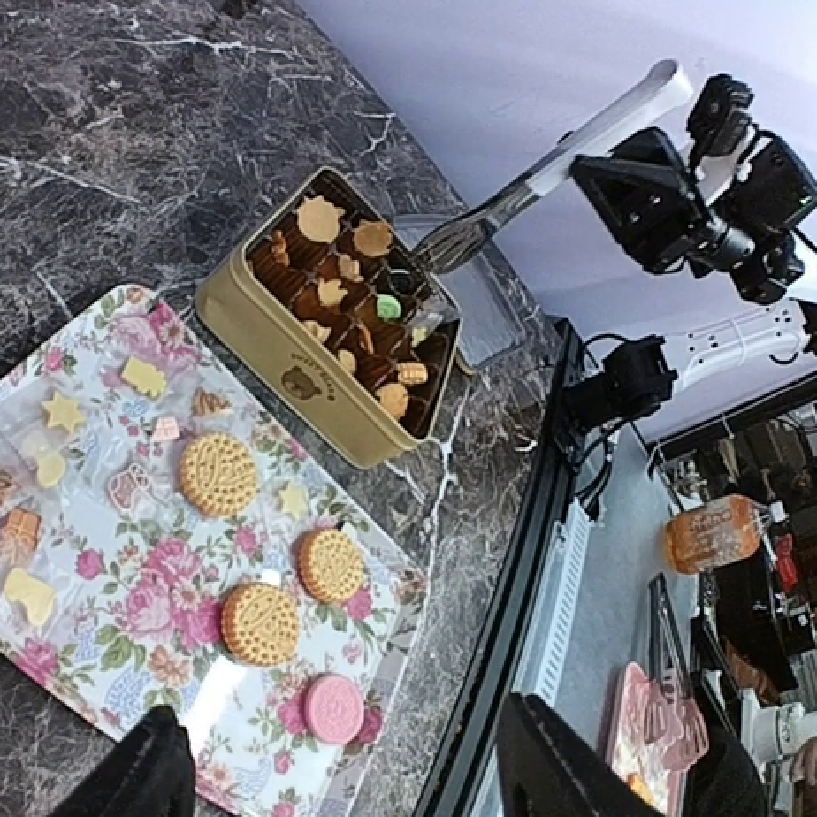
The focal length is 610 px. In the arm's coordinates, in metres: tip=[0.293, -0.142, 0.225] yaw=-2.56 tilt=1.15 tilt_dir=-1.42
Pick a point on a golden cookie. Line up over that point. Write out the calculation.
Golden cookie: pixel (216, 467)
Spot straight below the gripper: (29, 718)
Error right in the picture ≈ 0.078 m
Error up in the picture ≈ 0.148 m
Picture right, in the arm's axes = (cos(yaw), sin(yaw)) = (cos(-2.56), sin(-2.56)) = (-0.836, -0.549)
Picture up, in the arm's axes = (-sin(yaw), cos(yaw)) = (0.549, -0.836)
Move = error right · picture right + error up · picture up = 0.078 · (-0.836, -0.549) + 0.148 · (0.549, -0.836) = (0.016, -0.167) m
New position = tip + move = (0.293, -0.142) + (0.016, -0.167) = (0.309, -0.309) m
Distance to move = √(0.016² + (-0.167)²) = 0.168 m
Lined up before the move (within 0.02 m)? 0.168 ≥ 0.02, so no
